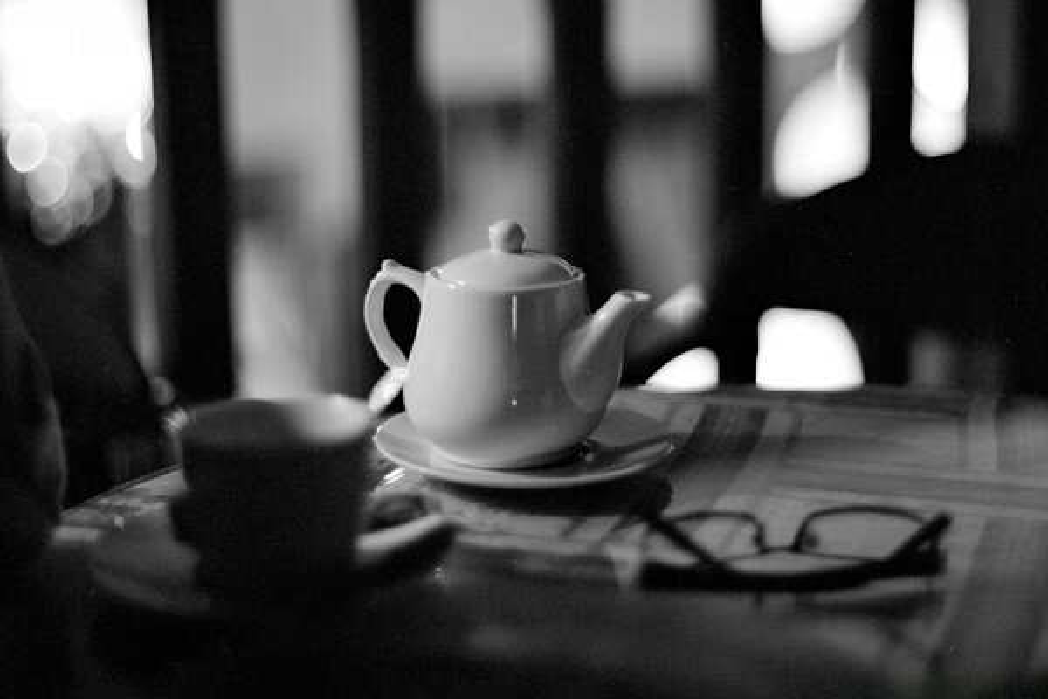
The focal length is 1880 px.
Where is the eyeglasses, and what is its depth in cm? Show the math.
Location: (795, 561)
Edge pixels: (645, 554), (938, 544)
Apparent span = √((938 − 645)² + (554 − 544)²) = 293 px
Real span ≈ 13.6 cm
Distance = focal length × real span ÷ apparent span = 1880 × 13.6 ÷ 293 = 87.3 cm
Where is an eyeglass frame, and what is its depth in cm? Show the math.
Location: (827, 579)
Edge pixels: (641, 561), (942, 551)
Apparent span = √((942 − 641)² + (561 − 551)²) = 301 px
Real span ≈ 13.6 cm
Distance = focal length × real span ÷ apparent span = 1880 × 13.6 ÷ 301 = 84.9 cm
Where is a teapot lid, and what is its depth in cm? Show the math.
Location: (507, 262)
Edge pixels: (437, 268), (580, 273)
Apparent span = √((580 − 437)² + (273 − 268)²) = 143 px
Real span ≈ 7.3 cm
Distance = focal length × real span ÷ apparent span = 1880 × 7.3 ÷ 143 = 96.0 cm
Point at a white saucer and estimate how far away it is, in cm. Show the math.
Location: (172, 561)
Edge pixels: (91, 572), (448, 544)
Apparent span = √((448 − 91)² + (572 − 544)²) = 358 px
Real span ≈ 15.9 cm
Distance = focal length × real span ÷ apparent span = 1880 × 15.9 ÷ 358 = 83.5 cm
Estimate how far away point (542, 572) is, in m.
0.86
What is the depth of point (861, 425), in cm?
108.9
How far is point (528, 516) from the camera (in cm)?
92.3
